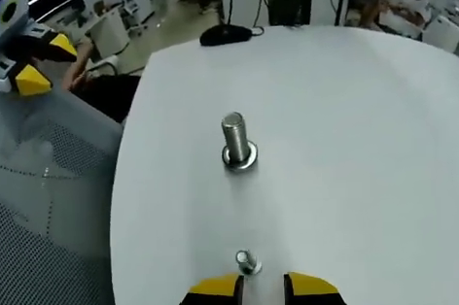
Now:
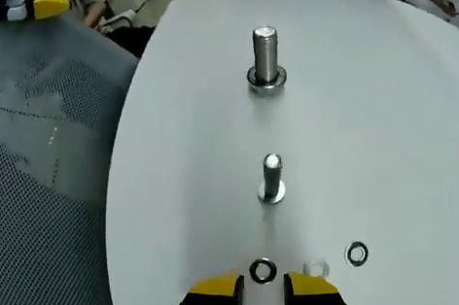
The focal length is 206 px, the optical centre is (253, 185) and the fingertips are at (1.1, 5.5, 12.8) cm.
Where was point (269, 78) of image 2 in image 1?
[242, 158]
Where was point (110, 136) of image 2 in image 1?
[104, 202]
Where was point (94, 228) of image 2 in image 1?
[94, 278]
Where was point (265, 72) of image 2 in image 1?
[238, 154]
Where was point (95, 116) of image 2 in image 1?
[89, 184]
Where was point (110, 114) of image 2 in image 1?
[102, 180]
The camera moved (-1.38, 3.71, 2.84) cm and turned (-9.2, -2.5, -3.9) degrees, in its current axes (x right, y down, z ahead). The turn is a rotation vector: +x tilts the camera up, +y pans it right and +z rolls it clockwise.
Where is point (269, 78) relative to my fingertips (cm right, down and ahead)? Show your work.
In image 1: (242, 158)
Lens distortion: too large to triangulate
Estimated depth: about 16.6 cm
Right of the camera: about 1.5 cm
Down from the camera: about -9.6 cm
Offset = (right, down, depth) - fingertips = (1.5, -9.6, 16.6) - (1.1, 5.5, 12.8) = (0.4, -15.1, 3.8) cm
Is that point where the fingertips would close? no
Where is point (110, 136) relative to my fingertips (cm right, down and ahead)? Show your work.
In image 1: (104, 202)
Lens distortion: too large to triangulate
Estimated depth: about 21.5 cm
Right of the camera: about -18.5 cm
Down from the camera: about -6.3 cm
Offset = (right, down, depth) - fingertips = (-18.5, -6.3, 21.5) - (1.1, 5.5, 12.8) = (-19.6, -11.8, 8.7) cm
Is that point where the fingertips would close? no
